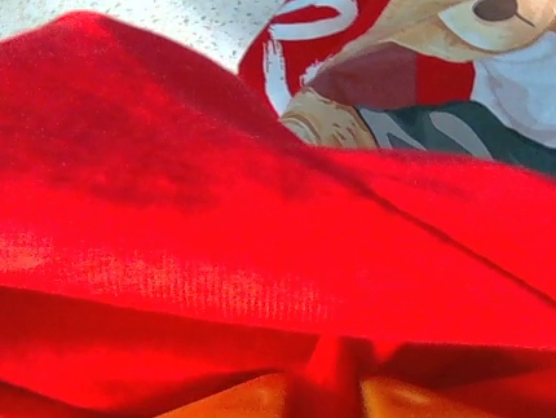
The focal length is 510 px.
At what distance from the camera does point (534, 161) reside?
0.596 feet

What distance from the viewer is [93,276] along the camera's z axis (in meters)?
0.07

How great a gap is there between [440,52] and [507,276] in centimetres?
12.5

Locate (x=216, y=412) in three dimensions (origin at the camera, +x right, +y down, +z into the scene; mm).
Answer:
(-9, 30, 75)

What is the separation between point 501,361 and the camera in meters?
0.09

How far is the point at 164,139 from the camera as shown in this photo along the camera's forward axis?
0.274ft

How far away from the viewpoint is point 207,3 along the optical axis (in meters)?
0.34

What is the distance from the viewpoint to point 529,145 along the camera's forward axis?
18.2 cm

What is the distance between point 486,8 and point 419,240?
0.453ft

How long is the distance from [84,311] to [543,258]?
8.1 centimetres

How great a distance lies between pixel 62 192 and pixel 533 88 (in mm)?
168

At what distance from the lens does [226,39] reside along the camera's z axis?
1.062ft

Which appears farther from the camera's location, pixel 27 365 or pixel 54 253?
pixel 27 365

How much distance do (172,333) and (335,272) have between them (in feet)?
0.13

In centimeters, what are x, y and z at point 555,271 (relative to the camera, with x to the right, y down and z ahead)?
(4.3, 1.0, 7.5)

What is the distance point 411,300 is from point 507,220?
21 millimetres

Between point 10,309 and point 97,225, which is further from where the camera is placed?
point 10,309

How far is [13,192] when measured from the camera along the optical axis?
0.250 feet

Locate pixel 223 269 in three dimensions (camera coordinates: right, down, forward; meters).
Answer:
(-0.008, 0.009, 0.073)

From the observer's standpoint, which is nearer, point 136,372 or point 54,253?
point 54,253

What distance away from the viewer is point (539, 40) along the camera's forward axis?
176 millimetres
